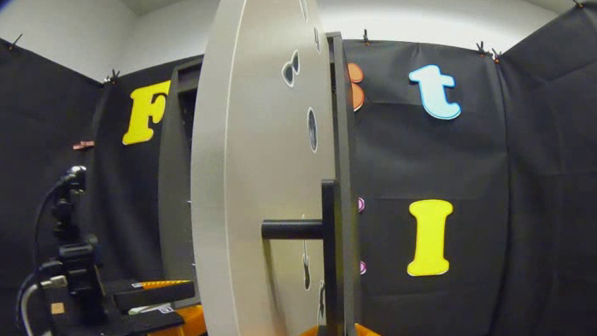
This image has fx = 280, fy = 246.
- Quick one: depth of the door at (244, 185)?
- The camera is 116 mm from the door at (244, 185).
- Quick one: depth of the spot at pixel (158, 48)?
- The camera is 1064 mm from the spot at pixel (158, 48).
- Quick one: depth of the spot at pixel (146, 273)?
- The camera is 809 mm from the spot at pixel (146, 273).
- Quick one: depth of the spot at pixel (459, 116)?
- The camera is 866 mm from the spot at pixel (459, 116).
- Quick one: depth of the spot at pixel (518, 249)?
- The camera is 685 mm from the spot at pixel (518, 249).
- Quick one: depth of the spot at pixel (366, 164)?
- The camera is 891 mm from the spot at pixel (366, 164).
